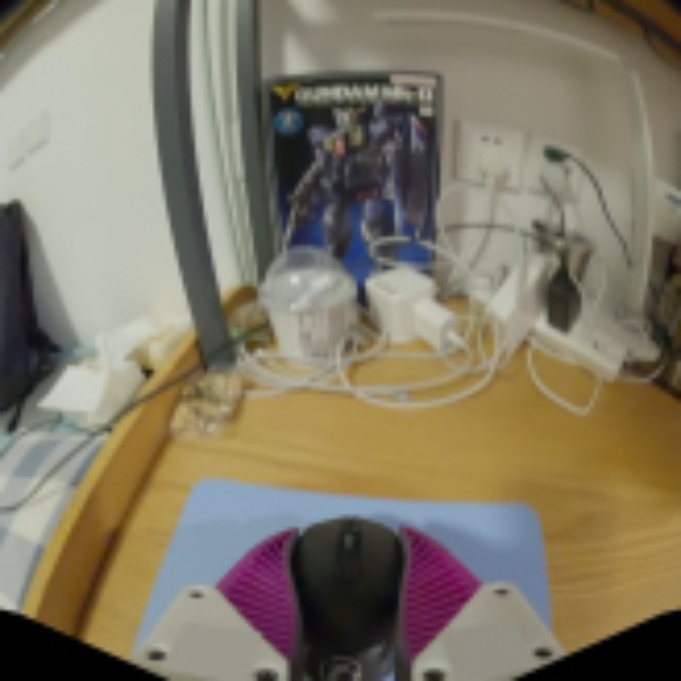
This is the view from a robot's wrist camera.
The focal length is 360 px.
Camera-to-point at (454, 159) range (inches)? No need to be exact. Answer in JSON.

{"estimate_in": 16}

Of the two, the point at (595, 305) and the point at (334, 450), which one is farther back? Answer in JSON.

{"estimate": "point at (595, 305)"}

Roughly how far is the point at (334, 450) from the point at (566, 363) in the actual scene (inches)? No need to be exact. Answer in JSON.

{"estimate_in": 11}

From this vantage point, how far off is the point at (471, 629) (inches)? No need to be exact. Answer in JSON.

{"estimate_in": 3}

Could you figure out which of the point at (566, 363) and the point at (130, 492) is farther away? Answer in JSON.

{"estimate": "point at (566, 363)"}

